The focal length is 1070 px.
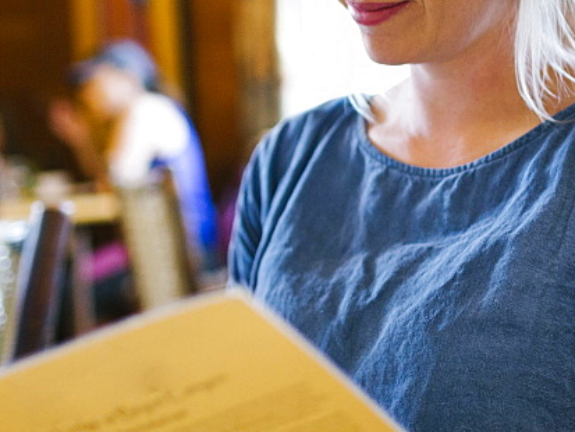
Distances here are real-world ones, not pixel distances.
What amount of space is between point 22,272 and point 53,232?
0.08 m

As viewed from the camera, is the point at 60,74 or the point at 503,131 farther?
the point at 60,74

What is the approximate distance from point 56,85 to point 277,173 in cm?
561

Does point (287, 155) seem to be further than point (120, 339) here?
Yes

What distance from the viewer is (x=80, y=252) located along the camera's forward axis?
341 cm

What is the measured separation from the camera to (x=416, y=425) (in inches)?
37.1

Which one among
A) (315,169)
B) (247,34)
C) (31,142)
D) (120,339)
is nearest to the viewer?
(120,339)

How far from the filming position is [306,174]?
1.20 metres

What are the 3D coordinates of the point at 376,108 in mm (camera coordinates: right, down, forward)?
(104, -126, 1243)

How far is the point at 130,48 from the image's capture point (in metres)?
4.74

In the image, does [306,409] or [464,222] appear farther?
[464,222]

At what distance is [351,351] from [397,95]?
1.10 ft

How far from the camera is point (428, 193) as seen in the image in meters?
1.06

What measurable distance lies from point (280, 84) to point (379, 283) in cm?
401

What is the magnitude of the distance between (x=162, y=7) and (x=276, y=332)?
531 centimetres

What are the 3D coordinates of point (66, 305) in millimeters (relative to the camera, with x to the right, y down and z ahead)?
(-853, 342, 4354)

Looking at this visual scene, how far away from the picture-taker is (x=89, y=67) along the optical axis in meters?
4.63

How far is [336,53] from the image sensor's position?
4.65 ft

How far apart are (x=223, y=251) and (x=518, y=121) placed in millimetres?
3543

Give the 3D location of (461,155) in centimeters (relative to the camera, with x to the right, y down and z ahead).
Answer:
(18, -6, 107)

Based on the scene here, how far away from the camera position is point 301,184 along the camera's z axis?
3.91ft

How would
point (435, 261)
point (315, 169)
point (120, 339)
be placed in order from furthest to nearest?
point (315, 169) → point (435, 261) → point (120, 339)

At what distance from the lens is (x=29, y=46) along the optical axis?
6680 mm
